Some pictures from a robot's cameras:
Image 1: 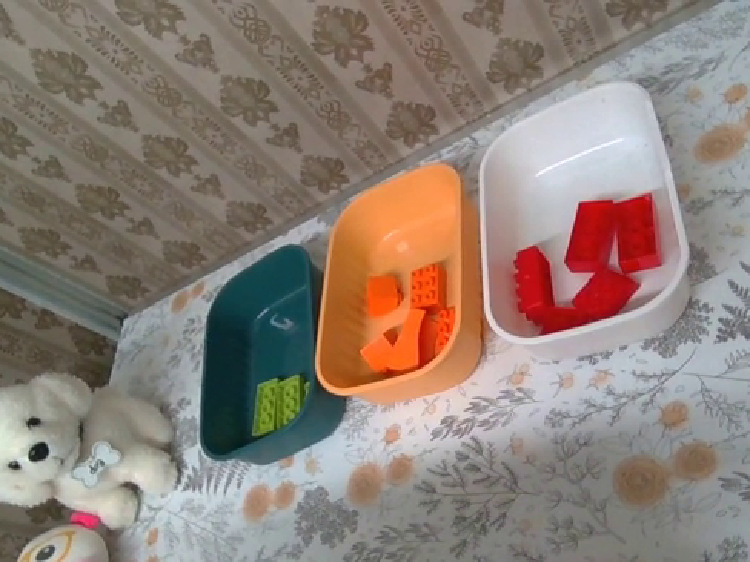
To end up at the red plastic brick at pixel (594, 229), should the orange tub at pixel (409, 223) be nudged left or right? right
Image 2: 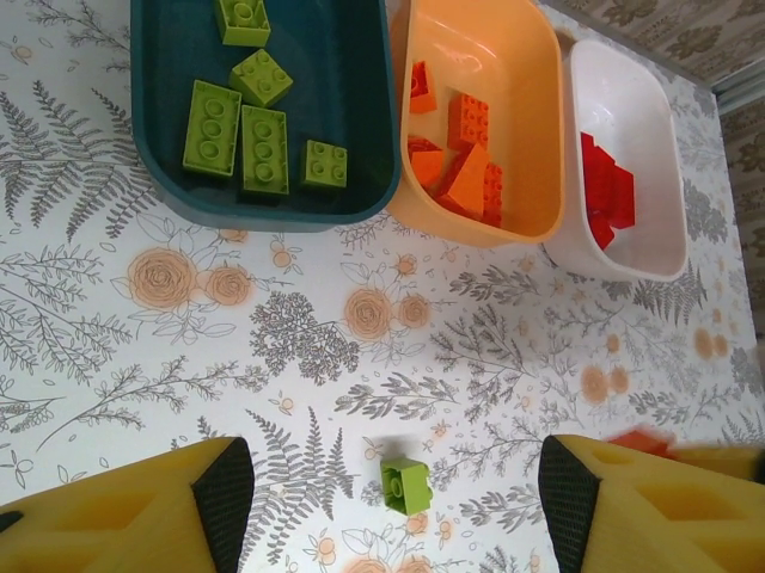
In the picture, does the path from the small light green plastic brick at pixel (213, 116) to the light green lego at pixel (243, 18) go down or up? up
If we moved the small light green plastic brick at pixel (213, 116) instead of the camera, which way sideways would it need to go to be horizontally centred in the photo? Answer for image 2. right
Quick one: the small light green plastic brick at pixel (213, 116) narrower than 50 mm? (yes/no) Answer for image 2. yes
